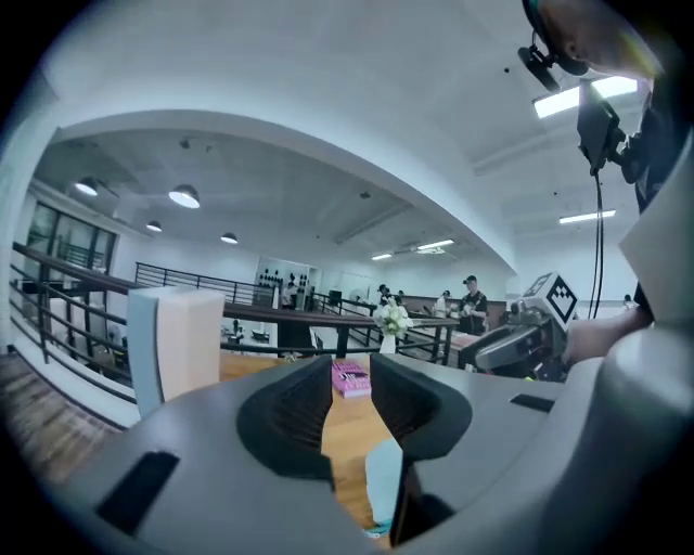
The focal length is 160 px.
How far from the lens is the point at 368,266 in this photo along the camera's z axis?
5.61 meters

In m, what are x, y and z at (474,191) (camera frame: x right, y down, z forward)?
(1.965, -1.318, 2.022)

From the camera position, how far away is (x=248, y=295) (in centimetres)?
497.7

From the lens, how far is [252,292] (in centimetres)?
503.3

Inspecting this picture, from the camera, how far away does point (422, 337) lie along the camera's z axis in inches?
75.95

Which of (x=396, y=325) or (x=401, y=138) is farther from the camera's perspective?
(x=401, y=138)

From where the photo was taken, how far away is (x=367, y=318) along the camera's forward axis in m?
1.12

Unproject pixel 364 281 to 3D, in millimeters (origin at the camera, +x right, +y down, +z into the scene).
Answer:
(561, 200, 5570)

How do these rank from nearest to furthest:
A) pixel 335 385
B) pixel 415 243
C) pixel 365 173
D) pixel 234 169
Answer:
pixel 335 385, pixel 365 173, pixel 234 169, pixel 415 243

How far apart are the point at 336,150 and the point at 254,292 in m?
5.31

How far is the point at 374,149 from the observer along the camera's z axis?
114.0 centimetres

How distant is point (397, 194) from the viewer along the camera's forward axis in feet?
4.69

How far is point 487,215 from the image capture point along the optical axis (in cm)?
216.1

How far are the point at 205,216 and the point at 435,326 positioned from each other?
6317mm

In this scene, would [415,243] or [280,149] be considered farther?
[415,243]

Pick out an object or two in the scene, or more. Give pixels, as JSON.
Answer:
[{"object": "pouch", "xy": [381, 493]}]

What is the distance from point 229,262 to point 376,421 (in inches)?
231.99

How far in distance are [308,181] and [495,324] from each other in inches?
226.22
